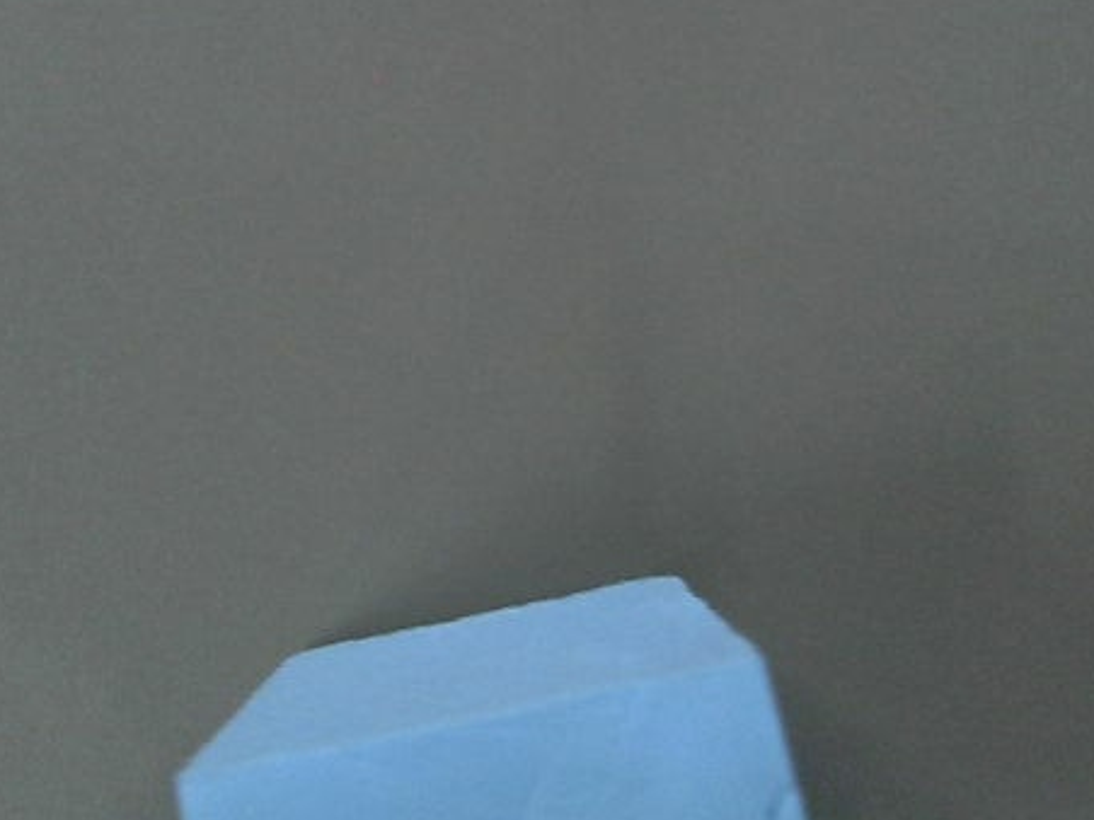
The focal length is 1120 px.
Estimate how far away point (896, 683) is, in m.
0.172
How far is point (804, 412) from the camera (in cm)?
17.8
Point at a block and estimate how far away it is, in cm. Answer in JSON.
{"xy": [499, 738], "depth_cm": 11.4}
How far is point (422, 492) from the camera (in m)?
0.182
